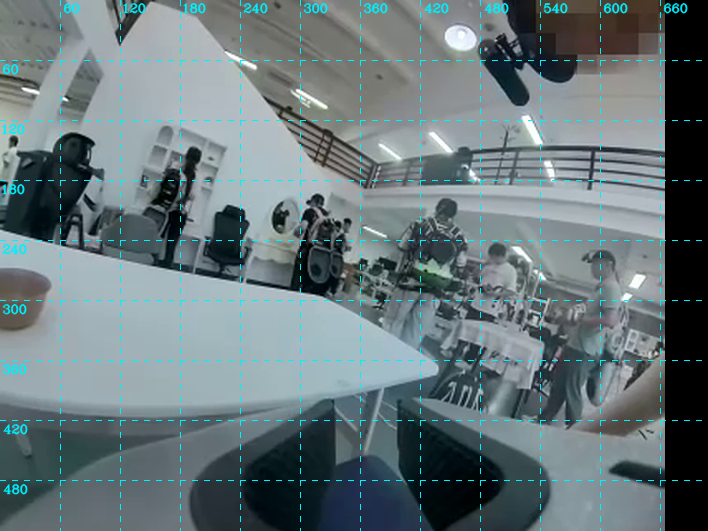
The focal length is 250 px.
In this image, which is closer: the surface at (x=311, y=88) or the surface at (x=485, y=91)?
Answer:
The surface at (x=485, y=91) is in front.
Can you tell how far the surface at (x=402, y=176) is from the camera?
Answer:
Somewhere near 5.13 m.
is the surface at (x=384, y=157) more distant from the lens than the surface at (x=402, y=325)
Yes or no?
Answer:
Yes.
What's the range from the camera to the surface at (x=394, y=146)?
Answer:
5.39 m, roughly.
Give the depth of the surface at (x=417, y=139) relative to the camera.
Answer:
It's roughly 4.88 m from the lens.
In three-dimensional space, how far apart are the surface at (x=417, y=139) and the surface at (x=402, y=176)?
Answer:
Somewhere around 0.86 m.
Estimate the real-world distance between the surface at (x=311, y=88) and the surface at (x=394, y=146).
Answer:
The distance is about 2.29 m.
